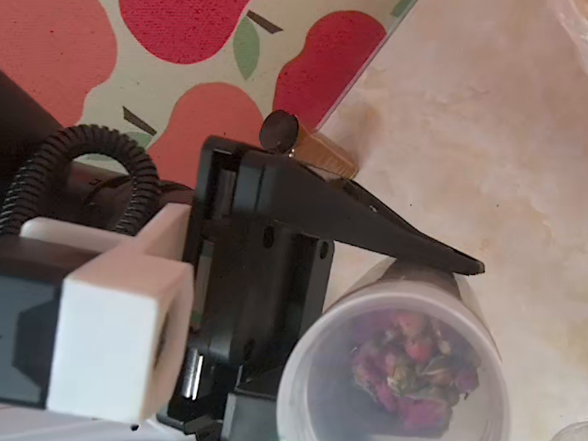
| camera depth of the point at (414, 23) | 655 mm |
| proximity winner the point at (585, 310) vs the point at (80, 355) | the point at (80, 355) |
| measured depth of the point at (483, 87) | 559 mm |
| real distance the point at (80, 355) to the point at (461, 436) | 88 mm |
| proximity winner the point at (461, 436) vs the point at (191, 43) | the point at (461, 436) |
